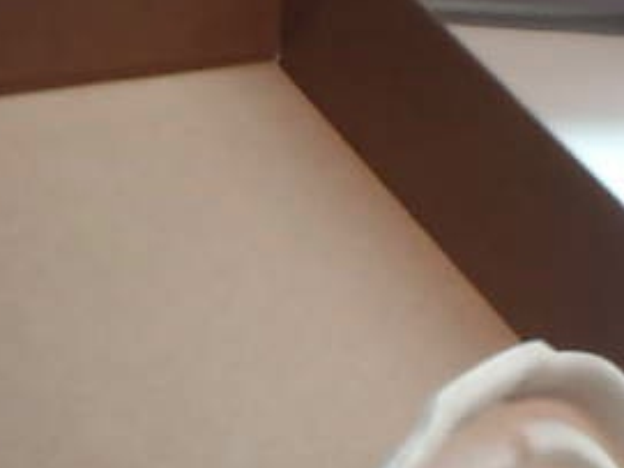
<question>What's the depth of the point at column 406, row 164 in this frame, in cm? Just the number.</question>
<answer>36.5</answer>
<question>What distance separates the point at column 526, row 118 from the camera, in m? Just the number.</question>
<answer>0.331</answer>
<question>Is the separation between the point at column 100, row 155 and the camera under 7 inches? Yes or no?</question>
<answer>No.</answer>
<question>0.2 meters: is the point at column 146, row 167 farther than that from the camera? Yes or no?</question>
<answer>Yes.</answer>
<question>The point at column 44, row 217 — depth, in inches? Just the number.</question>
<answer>12.1</answer>
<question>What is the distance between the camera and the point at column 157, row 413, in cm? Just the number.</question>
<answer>27.0</answer>
